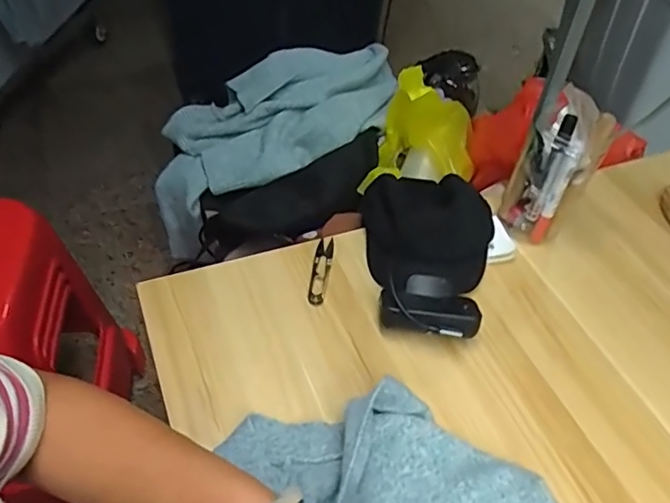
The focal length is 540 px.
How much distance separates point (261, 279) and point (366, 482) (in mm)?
247

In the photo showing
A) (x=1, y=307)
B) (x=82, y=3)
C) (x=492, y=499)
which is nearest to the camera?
(x=492, y=499)

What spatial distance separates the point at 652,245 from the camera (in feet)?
2.30

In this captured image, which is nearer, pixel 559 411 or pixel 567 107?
pixel 559 411

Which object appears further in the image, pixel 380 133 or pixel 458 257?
pixel 380 133

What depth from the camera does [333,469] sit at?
1.534 ft

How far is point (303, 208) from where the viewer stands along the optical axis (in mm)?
847

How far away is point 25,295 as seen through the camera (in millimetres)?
831

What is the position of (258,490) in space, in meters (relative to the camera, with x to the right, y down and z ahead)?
(-0.051, 0.158, 0.354)

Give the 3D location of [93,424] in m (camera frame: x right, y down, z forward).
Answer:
(-0.165, 0.118, 0.362)

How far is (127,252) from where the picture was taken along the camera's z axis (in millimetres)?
1463

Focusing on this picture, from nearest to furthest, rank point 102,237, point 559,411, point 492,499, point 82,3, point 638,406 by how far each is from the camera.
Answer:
point 492,499, point 559,411, point 638,406, point 102,237, point 82,3

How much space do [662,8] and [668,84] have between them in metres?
0.19

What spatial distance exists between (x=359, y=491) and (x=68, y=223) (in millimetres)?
1413

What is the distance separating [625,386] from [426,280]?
10.34 inches

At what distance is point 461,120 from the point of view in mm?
883

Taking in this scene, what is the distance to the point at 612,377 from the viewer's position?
0.62 m

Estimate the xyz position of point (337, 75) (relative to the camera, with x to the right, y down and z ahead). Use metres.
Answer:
(0.003, -0.285, 0.886)

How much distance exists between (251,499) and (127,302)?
3.774 feet

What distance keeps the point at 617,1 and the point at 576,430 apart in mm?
1514

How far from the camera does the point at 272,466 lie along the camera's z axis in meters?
0.46

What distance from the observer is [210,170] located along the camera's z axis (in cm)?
88.5

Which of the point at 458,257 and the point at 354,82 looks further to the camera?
the point at 354,82
